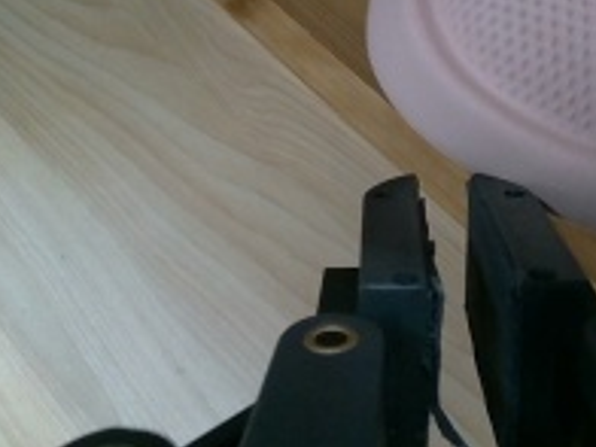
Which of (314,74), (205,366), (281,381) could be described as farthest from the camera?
(314,74)

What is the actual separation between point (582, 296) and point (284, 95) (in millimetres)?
286

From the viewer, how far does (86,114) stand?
36.3 centimetres

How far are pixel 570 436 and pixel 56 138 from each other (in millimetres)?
332

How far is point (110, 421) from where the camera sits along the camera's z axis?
1.047ft

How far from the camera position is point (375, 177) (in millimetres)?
327

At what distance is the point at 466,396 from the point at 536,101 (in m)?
0.220

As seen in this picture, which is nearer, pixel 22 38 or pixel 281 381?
pixel 281 381

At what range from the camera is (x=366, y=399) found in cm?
6.3

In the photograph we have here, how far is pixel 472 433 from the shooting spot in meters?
0.290

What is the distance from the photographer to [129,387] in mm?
321

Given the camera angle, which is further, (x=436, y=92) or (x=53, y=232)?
(x=53, y=232)

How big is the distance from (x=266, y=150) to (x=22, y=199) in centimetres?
12.5

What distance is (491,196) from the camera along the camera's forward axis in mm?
97

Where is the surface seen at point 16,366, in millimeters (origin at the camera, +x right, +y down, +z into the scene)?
(-129, 66, 333)

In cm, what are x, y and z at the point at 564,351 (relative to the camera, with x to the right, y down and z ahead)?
(3.1, 1.5, 7.6)

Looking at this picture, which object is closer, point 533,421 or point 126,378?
point 533,421

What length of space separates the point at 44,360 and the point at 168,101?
0.140 meters

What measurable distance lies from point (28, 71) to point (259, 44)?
127 millimetres

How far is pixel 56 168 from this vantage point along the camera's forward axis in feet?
1.172

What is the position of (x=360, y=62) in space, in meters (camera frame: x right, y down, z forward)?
(0.033, -0.084, 0.339)

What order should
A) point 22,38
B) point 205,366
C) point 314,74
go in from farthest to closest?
1. point 22,38
2. point 314,74
3. point 205,366

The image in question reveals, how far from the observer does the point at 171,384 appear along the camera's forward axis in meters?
0.319
